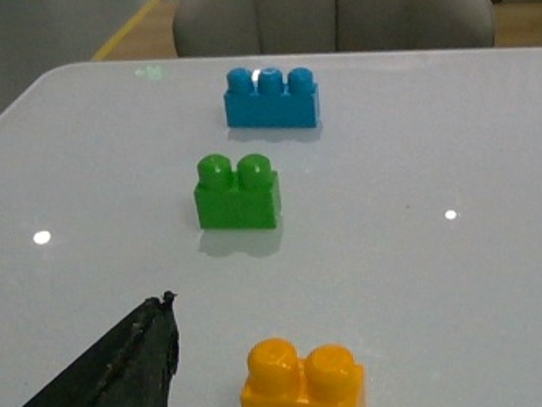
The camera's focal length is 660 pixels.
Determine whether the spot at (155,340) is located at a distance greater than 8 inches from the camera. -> No.
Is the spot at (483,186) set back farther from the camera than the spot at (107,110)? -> No.
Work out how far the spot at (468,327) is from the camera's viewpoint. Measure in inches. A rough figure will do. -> About 17 inches.
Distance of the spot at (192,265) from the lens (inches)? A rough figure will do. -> About 21 inches.
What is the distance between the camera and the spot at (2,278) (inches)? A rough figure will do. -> About 22 inches.
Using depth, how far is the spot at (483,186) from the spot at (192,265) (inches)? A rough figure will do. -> About 10 inches.
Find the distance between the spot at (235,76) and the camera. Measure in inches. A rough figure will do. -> About 27 inches.
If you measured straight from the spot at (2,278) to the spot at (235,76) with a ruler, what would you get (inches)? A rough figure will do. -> About 11 inches.
